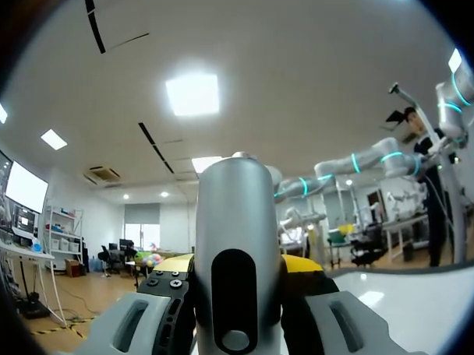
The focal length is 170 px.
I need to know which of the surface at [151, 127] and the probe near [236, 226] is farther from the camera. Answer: the surface at [151, 127]
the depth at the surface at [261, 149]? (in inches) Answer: 123.1 in
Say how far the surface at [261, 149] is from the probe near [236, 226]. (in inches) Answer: 123.2 in
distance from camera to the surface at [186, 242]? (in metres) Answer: 4.580 m
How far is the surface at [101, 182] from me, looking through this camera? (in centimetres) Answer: 344.6 cm
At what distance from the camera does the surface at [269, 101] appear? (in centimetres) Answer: 203.1 cm
